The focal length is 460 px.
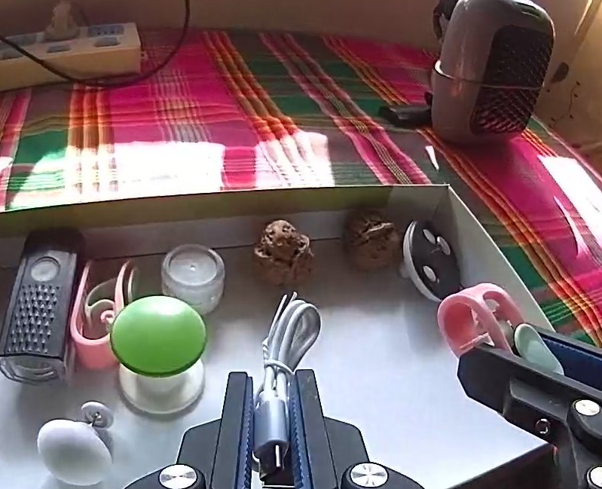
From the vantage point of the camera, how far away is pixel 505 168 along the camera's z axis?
1.195 feet

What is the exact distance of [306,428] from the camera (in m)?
0.092

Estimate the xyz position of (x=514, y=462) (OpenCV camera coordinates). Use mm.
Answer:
(76, 74, 137)

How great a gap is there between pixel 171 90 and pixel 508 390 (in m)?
0.323

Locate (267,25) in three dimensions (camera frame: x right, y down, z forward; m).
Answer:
(-0.036, -0.254, 0.495)

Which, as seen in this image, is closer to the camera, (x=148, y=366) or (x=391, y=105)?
(x=148, y=366)

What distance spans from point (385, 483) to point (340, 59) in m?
0.461

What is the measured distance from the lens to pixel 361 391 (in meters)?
0.184

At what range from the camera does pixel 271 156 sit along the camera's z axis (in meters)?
0.297

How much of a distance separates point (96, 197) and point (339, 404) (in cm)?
16.8

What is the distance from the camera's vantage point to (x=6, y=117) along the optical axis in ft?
0.930

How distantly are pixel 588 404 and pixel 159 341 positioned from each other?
0.432ft

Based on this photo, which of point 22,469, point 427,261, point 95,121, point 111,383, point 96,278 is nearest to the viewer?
point 22,469

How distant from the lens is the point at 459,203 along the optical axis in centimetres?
23.9

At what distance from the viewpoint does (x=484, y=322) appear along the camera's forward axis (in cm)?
13.8

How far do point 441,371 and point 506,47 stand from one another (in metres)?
0.252

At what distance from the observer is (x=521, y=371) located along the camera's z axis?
0.396ft

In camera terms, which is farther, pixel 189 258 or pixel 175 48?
pixel 175 48

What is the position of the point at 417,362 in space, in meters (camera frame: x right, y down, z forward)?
(0.053, 0.052, 0.201)

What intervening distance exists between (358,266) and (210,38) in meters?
0.339

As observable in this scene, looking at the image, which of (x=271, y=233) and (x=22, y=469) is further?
(x=271, y=233)

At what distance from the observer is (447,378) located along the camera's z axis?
0.196 m

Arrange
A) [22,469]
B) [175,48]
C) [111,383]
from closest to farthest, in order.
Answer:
[22,469]
[111,383]
[175,48]
